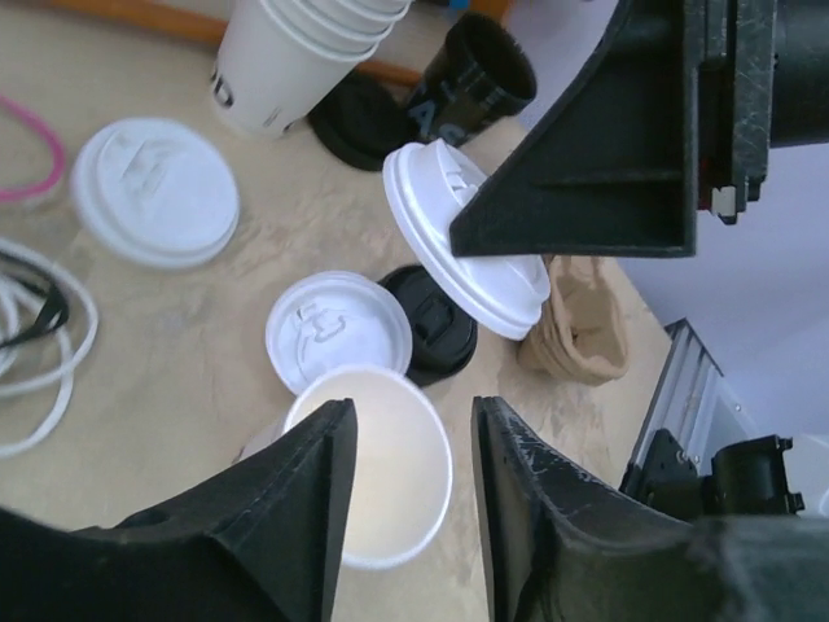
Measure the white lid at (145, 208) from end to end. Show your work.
Real size ≈ 8.6 cm
Endpoints: (113, 251), (199, 136)
Size in pixels = sqrt((199 - 113)^2 + (251 - 136)^2) = 144 px
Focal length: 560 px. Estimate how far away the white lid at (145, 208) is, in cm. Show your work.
Depth = focal length * real size / size in pixels = 560 * 8.6 / 144 = 33.4 cm
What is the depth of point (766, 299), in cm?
67.8
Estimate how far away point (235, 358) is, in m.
0.34
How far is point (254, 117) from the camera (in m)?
0.38
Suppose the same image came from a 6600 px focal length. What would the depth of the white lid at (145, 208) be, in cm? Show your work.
Depth = focal length * real size / size in pixels = 6600 * 8.6 / 144 = 394.2 cm
